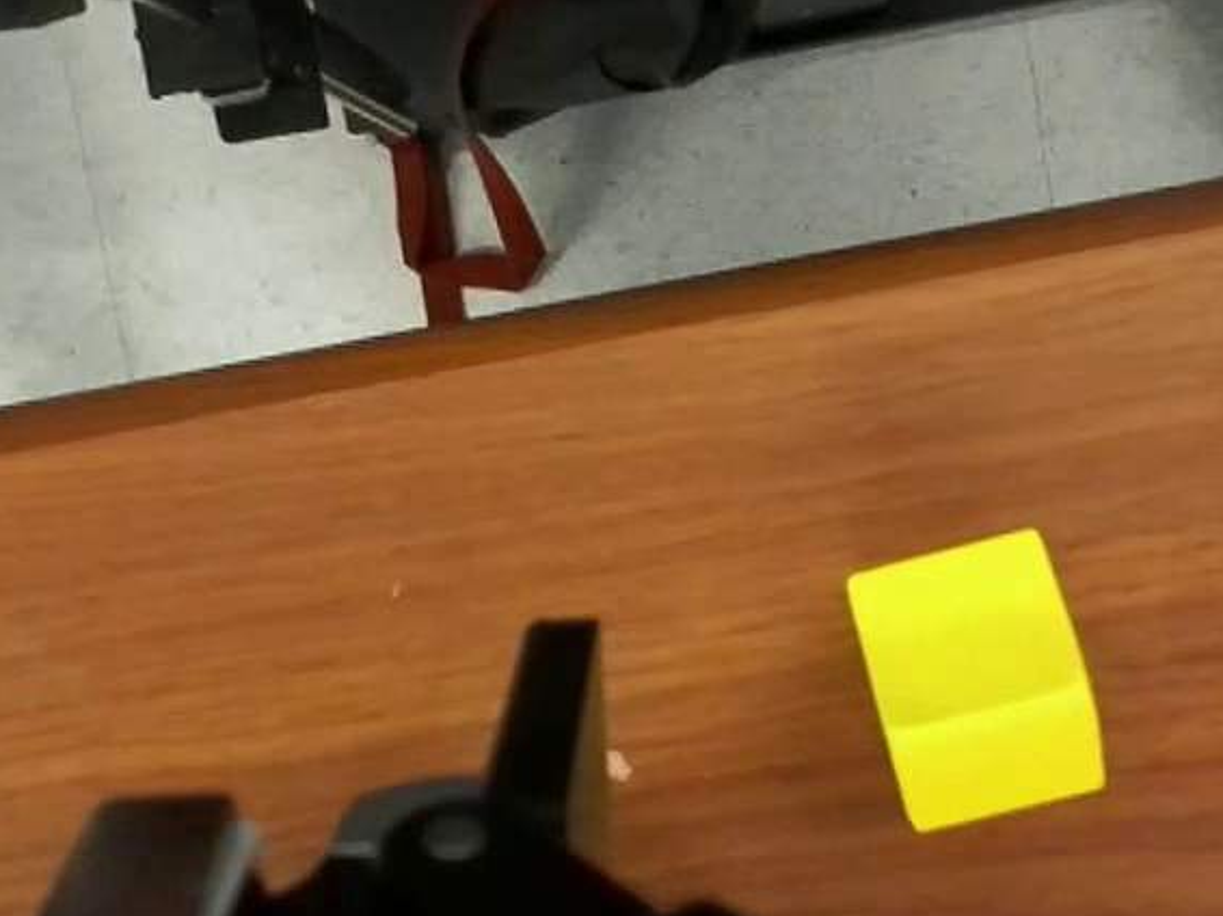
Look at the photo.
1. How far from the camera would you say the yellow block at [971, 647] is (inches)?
8.6 in
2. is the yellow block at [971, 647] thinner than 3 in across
Yes
